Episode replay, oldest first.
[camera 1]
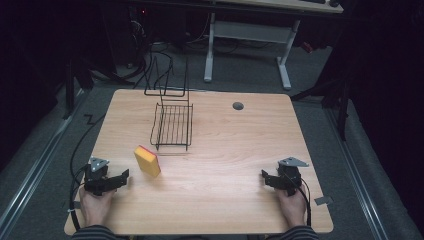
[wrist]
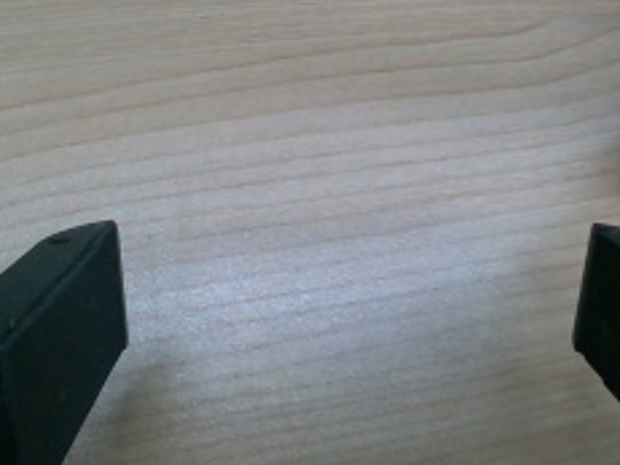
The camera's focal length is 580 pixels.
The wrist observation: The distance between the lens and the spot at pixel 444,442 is 10.5 cm.
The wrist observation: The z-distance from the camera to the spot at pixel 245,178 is 13.0 cm.
